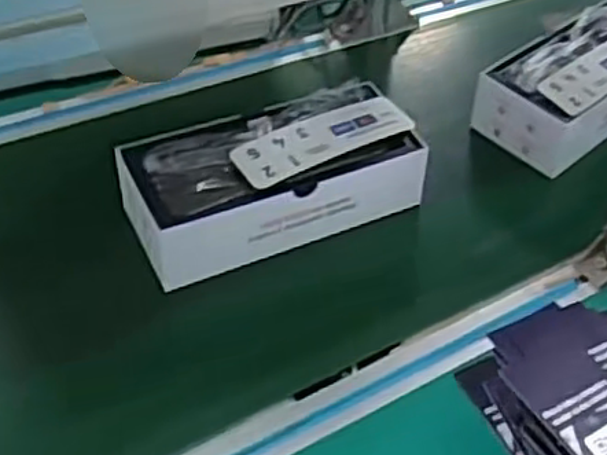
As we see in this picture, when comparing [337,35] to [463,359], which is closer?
[463,359]

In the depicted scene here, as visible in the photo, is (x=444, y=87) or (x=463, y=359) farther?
(x=444, y=87)

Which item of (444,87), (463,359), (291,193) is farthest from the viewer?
(444,87)

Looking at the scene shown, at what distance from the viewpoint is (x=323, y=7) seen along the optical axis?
3.481 ft

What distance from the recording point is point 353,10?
1.040 metres

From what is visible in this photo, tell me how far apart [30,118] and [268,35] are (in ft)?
0.917

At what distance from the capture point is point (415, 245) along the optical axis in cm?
82.8

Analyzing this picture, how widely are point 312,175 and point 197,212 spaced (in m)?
0.105

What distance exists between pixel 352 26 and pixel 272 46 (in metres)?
0.102

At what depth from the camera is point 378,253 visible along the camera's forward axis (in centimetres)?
84.4

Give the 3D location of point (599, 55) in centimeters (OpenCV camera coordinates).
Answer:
(32.8, -19.0, 90.8)

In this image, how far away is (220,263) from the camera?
0.760 metres

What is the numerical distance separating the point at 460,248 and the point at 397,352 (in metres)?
0.157

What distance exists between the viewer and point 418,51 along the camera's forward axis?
1025 millimetres

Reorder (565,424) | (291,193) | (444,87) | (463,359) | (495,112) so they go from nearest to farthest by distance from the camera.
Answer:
1. (565,424)
2. (463,359)
3. (291,193)
4. (495,112)
5. (444,87)

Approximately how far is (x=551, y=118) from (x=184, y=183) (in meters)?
0.370

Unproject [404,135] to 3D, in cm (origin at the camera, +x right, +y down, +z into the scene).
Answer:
(9.6, -8.8, 80.8)

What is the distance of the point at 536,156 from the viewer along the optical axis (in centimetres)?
88.6

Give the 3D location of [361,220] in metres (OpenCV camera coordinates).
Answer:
(0.056, -0.007, 0.818)

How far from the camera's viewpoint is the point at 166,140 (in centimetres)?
79.5

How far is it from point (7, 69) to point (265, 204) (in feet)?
1.184

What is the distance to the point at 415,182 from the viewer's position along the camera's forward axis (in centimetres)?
82.3

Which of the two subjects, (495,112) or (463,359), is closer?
(463,359)
